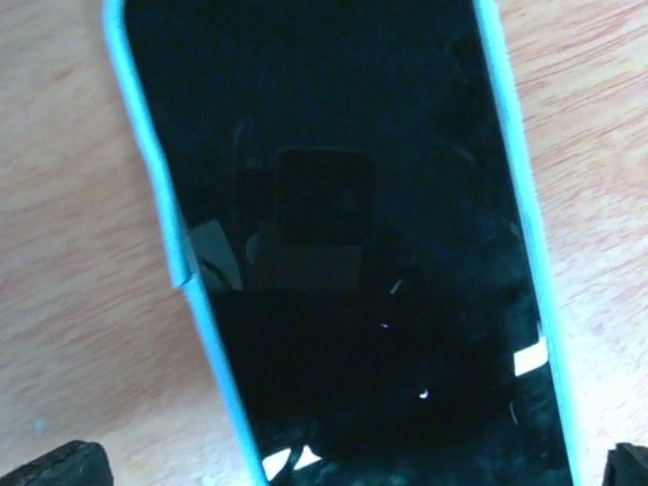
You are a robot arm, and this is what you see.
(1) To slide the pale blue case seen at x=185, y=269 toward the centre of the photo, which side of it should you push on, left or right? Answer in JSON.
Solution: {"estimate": "left"}
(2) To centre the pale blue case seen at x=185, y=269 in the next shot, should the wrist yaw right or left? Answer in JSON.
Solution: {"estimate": "left"}
